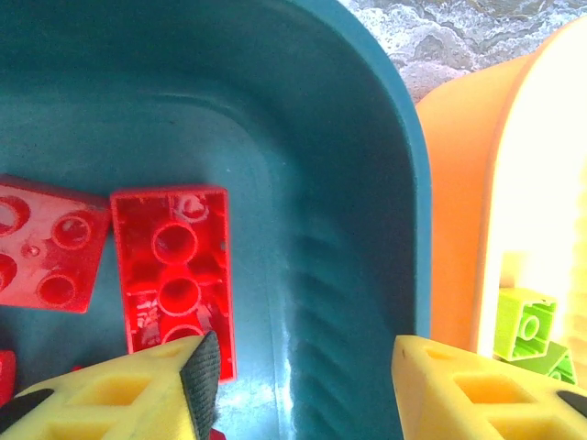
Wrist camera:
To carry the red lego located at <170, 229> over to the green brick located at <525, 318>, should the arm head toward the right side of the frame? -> Yes.
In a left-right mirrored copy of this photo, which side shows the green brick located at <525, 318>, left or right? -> Left.
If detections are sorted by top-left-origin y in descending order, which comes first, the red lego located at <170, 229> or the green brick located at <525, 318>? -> The green brick.
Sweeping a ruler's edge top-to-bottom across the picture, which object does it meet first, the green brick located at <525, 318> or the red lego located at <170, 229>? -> The red lego.
